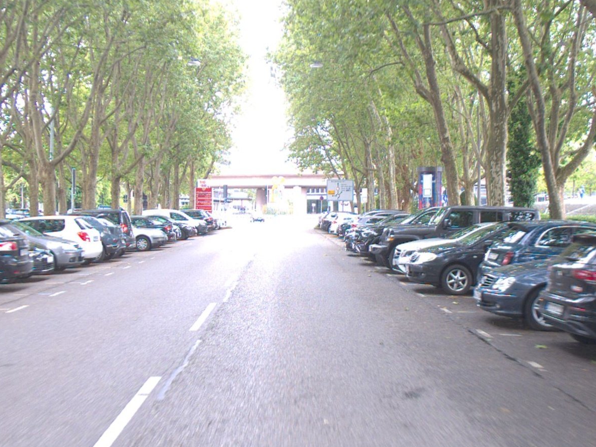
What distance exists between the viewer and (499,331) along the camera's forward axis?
11453 millimetres

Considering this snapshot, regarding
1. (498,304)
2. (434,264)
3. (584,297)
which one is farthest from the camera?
(434,264)

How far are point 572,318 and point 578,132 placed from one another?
1841 inches

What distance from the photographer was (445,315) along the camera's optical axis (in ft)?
42.5

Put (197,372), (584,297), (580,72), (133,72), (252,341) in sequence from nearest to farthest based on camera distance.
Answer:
(197,372) < (584,297) < (252,341) < (580,72) < (133,72)

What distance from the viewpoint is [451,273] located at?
637 inches

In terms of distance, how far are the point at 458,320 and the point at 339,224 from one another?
39205 millimetres

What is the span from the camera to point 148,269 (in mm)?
23308

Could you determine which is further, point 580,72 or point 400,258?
point 580,72

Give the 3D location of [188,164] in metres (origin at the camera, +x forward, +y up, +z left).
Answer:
(79.88, 5.49, 10.76)

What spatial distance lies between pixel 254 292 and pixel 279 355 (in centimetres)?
694

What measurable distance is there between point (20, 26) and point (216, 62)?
105 feet

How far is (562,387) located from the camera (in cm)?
749

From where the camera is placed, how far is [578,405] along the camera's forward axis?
6.84m

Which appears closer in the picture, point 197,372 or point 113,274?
point 197,372

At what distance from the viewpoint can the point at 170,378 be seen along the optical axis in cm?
771

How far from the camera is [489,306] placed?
1203 cm

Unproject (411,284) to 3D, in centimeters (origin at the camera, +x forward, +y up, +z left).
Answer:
(1832, -132, -256)

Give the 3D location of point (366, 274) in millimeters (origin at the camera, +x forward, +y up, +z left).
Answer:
(21283, -1258, -1800)

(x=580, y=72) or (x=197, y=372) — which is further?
(x=580, y=72)

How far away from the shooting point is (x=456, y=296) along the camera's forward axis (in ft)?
53.0

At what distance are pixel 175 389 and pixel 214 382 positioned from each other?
41 cm

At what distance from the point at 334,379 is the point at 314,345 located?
2.14 m
